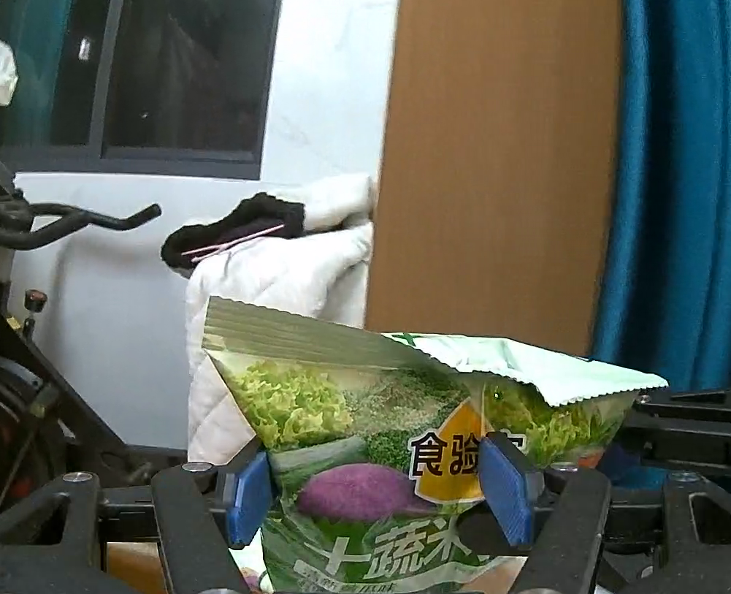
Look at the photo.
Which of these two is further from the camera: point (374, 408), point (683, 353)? Point (683, 353) is further.
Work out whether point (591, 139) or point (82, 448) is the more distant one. Probably point (82, 448).
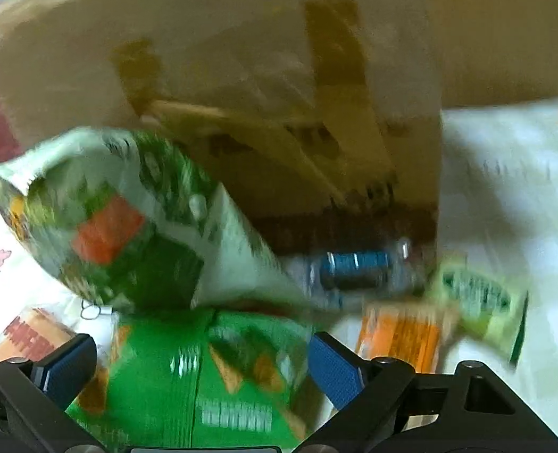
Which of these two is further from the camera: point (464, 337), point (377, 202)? Point (377, 202) is further.
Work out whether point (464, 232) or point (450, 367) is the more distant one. Probably point (464, 232).
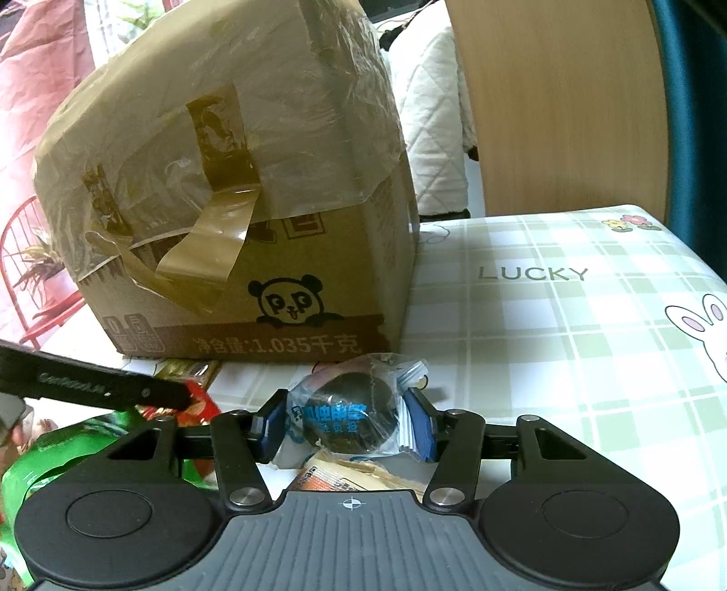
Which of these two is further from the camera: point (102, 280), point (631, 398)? Point (102, 280) is further.
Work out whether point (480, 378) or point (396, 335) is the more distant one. Probably point (396, 335).
